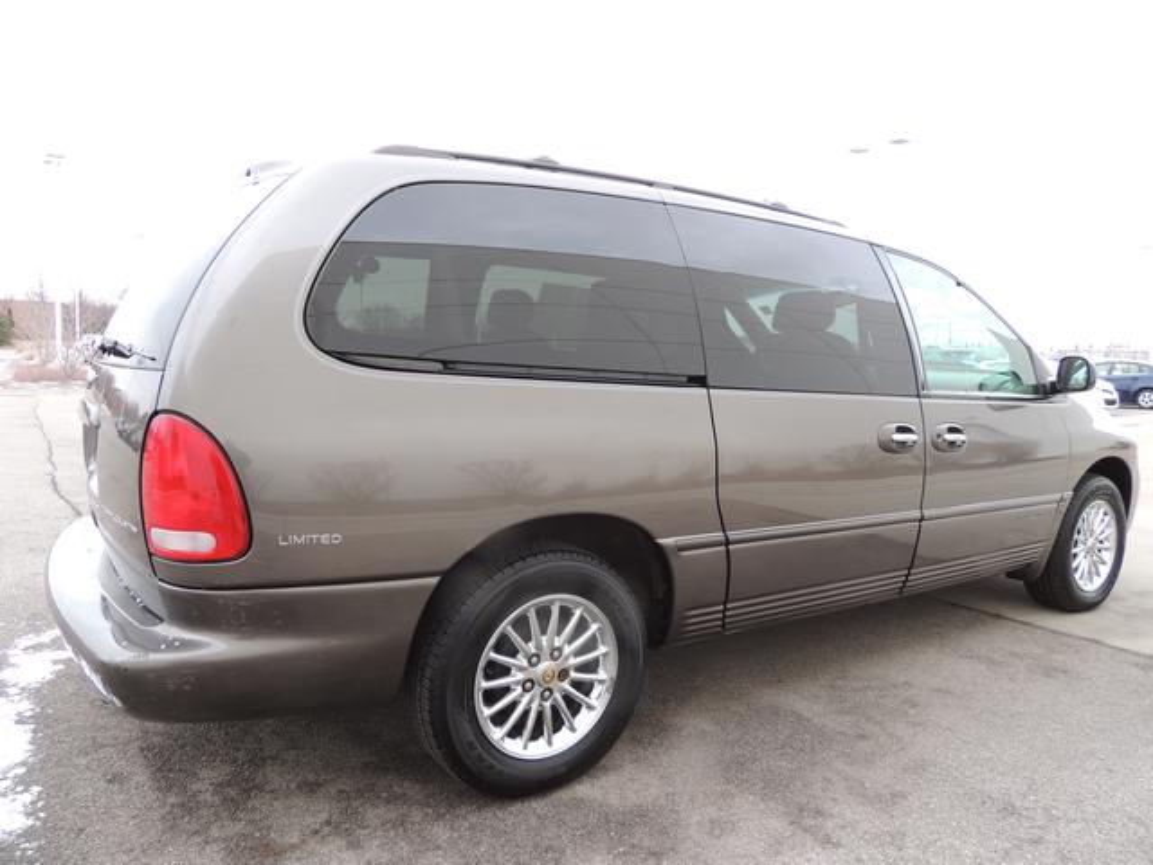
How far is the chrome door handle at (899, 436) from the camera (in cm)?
279.1
